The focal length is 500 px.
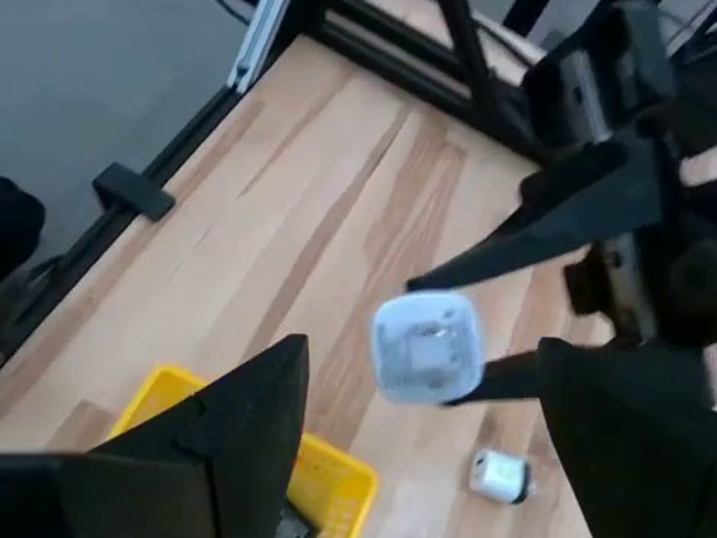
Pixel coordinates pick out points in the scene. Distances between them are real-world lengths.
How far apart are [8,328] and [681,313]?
14.93 inches

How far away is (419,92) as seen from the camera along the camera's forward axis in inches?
20.66

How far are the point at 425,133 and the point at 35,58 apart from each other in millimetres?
1516

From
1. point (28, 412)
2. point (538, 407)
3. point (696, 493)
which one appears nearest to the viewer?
point (696, 493)

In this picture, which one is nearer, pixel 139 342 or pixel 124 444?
pixel 124 444

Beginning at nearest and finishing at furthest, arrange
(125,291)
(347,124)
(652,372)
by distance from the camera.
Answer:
1. (652,372)
2. (125,291)
3. (347,124)

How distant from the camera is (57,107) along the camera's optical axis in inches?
57.21

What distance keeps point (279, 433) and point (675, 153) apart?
0.460 feet

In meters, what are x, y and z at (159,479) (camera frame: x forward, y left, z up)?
(0.049, 0.019, -0.021)

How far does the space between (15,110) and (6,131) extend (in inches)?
3.13

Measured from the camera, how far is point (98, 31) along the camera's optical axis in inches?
63.29

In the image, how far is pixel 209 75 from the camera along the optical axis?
5.354 feet

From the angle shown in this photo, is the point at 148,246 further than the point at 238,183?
No

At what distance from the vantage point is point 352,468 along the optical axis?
0.301m

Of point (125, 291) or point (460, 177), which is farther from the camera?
point (460, 177)

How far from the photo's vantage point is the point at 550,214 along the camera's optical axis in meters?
0.141

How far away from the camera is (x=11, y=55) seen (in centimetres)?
149.3

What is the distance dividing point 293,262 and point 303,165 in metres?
0.101

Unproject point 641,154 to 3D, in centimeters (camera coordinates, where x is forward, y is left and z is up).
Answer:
(14.0, -8.3, 3.3)

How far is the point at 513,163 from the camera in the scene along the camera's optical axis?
0.519 metres

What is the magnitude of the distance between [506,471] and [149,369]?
0.264m

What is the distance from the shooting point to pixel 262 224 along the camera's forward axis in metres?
0.422

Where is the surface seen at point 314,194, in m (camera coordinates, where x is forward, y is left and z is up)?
(0.447, 0.039, 0.067)
